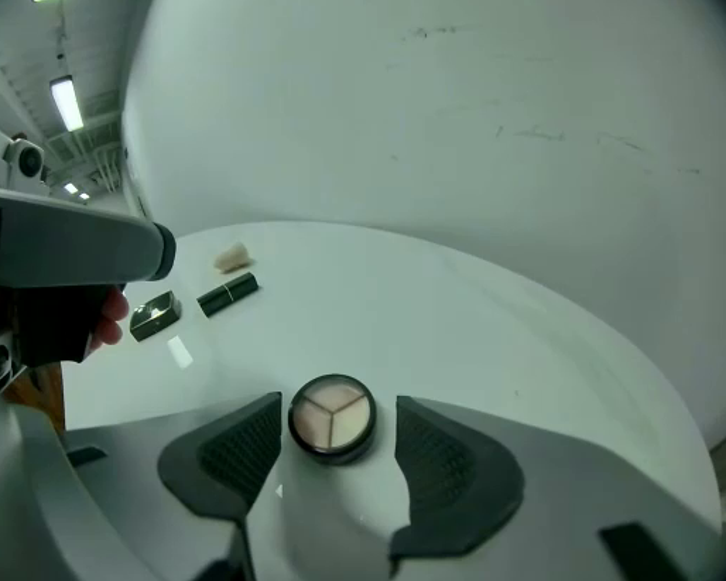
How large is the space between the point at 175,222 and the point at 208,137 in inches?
38.68

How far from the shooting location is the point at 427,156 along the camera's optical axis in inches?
11.65

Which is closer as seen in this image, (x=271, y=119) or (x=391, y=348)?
(x=391, y=348)

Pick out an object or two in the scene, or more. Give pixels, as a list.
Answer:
- round palette (334, 417)

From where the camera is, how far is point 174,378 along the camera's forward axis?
5.59 inches

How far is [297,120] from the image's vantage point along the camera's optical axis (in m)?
0.368

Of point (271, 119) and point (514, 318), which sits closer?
point (514, 318)

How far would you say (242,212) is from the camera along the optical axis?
640 millimetres

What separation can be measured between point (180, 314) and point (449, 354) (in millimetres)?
310

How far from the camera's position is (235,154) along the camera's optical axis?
51.9 cm

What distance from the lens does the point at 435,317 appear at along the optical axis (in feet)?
0.637

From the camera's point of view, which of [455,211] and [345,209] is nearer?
[455,211]

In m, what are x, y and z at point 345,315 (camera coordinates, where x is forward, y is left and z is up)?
(0.204, 0.017, -0.024)

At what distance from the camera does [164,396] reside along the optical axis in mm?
126

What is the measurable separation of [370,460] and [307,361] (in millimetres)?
87

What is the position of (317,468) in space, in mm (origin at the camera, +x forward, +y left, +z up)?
(96, 23, -99)

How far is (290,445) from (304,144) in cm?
50.1

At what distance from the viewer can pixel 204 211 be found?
2.700 feet
